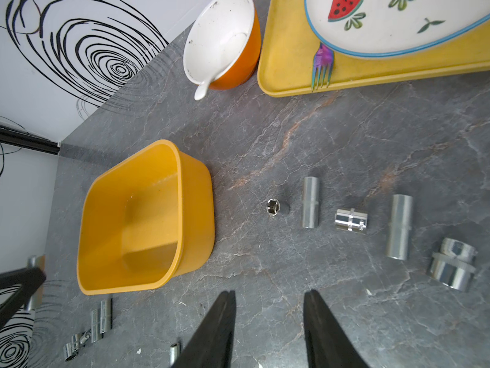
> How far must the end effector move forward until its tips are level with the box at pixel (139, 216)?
About 0.235 m.
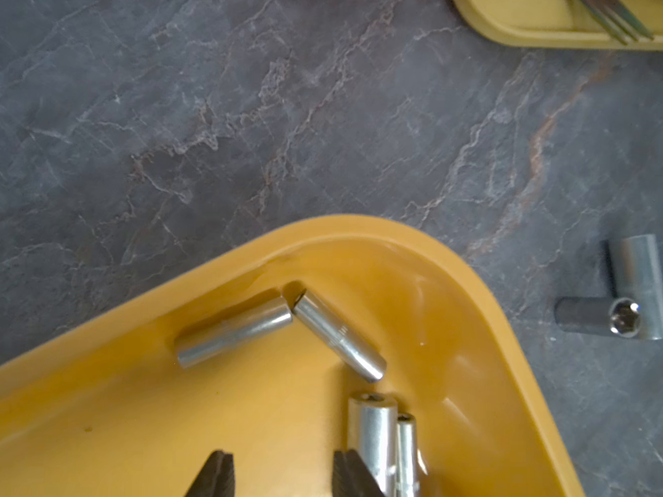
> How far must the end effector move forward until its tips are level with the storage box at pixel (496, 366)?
About 0.012 m.
